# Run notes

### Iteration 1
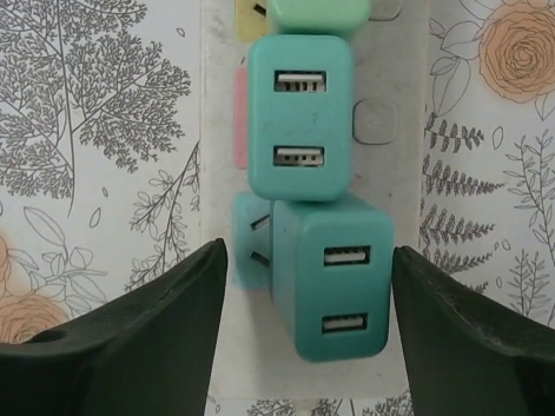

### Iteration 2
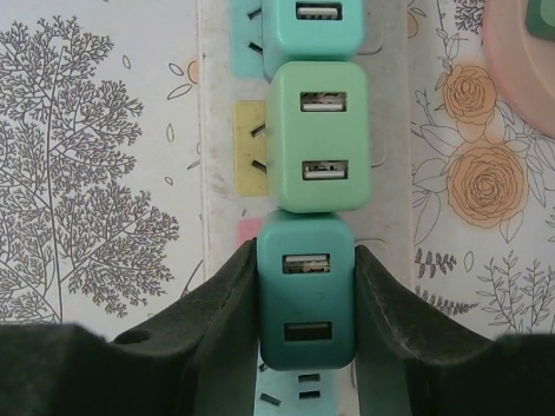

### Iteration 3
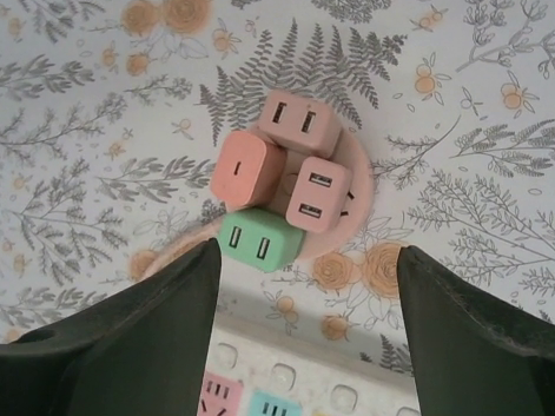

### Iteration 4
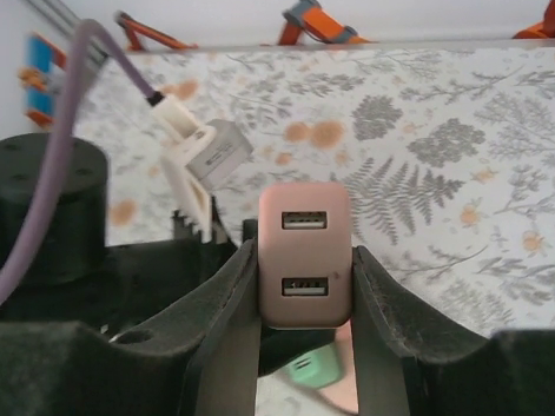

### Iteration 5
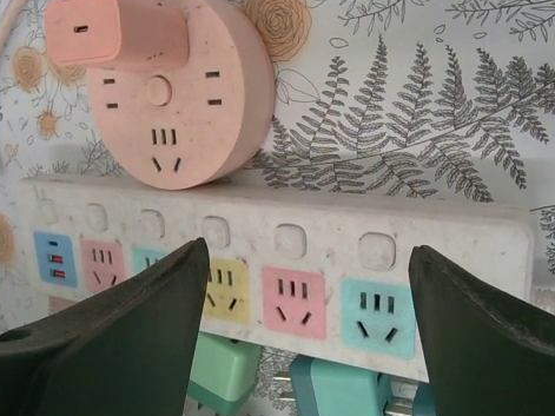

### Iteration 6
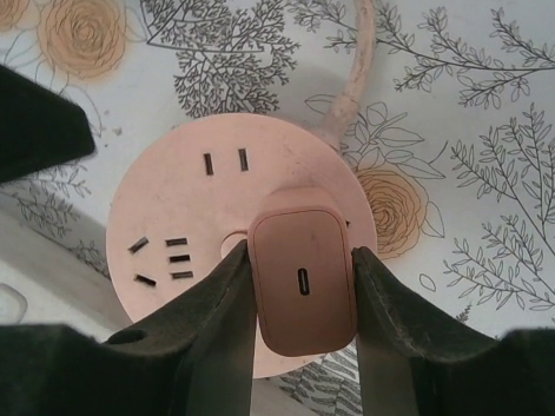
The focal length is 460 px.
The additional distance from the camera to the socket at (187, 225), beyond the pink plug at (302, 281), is 2 in.
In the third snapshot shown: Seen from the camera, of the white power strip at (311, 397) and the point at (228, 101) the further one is the point at (228, 101).
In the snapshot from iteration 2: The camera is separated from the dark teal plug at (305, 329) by 5 in.
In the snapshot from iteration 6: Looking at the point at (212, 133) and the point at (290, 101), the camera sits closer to the point at (212, 133).
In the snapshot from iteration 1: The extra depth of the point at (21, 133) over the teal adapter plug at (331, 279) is 3 in.
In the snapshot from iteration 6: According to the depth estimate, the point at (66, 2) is 8 in from the camera.
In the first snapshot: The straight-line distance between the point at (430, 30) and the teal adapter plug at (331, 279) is 5 in.
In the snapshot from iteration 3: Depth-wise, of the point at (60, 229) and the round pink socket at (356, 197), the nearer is the round pink socket at (356, 197).
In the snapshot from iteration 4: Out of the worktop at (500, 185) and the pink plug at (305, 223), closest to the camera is the pink plug.
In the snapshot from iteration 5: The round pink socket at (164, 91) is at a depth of 9 in.
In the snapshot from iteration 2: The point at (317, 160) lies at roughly 5 in from the camera.
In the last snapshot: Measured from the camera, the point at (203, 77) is 8 in away.
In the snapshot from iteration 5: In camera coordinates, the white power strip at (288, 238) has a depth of 8 in.
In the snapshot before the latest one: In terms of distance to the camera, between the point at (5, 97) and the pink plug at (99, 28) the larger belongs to the point at (5, 97).
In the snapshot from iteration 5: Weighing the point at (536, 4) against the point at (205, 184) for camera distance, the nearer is the point at (536, 4).
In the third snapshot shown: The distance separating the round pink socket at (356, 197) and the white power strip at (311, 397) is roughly 5 in.
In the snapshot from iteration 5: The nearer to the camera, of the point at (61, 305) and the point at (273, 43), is the point at (273, 43).
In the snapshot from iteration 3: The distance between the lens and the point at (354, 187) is 12 in.
